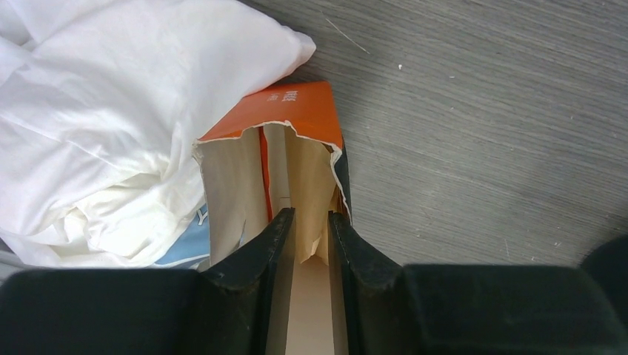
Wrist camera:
<question>what is distance of the spot at x=159, y=81 to the camera
I need it in m.</question>
<answer>about 0.213 m</answer>
<question>What is the Euclidean distance between the spot at x=567, y=95 and the spot at x=226, y=274, in m?</question>
<answer>about 0.258 m</answer>
<question>Find the depth of the spot at x=567, y=95. I need it in m.</question>
<answer>about 0.220 m</answer>
<question>Is the spot at x=405, y=202 further away from the camera than the spot at x=226, y=274? Return a boolean.</question>
<answer>true</answer>
<question>How much distance separates the camera from the spot at x=481, y=112, in m?</question>
<answer>about 0.230 m</answer>
